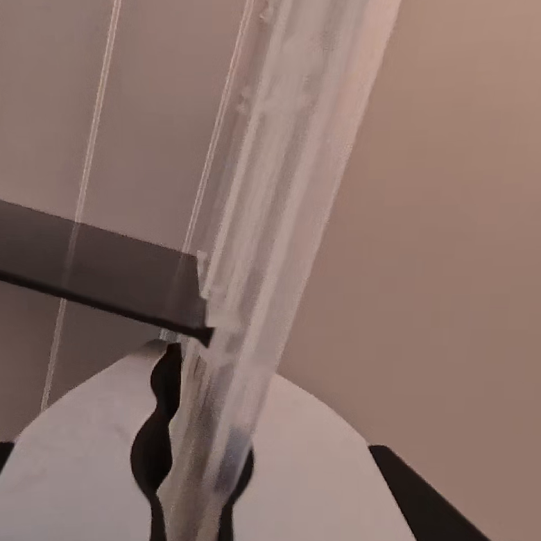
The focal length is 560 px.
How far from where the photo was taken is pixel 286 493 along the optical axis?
8.2cm

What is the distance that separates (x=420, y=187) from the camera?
0.181 meters

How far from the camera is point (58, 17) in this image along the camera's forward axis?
16.4 cm

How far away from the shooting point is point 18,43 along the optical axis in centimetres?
16.4

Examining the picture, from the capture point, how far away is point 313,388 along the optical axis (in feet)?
0.622

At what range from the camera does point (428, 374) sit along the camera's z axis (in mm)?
192

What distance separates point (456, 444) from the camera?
19.7cm

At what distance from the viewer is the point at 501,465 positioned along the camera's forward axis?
20.0cm
